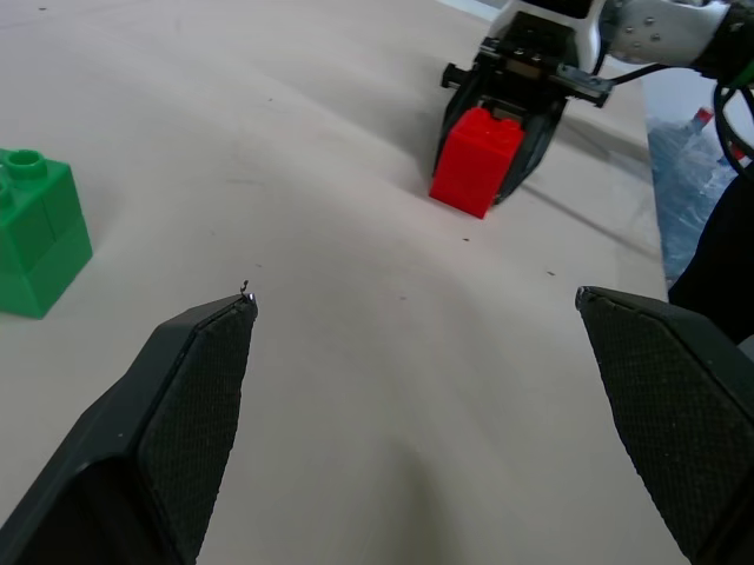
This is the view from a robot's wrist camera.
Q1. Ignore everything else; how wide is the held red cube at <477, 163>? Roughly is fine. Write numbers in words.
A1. three centimetres

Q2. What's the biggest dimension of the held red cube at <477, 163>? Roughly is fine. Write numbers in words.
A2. five centimetres

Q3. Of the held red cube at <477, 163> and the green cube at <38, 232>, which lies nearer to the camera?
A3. the green cube

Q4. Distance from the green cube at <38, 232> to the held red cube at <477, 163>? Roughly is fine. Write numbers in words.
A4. eighteen centimetres

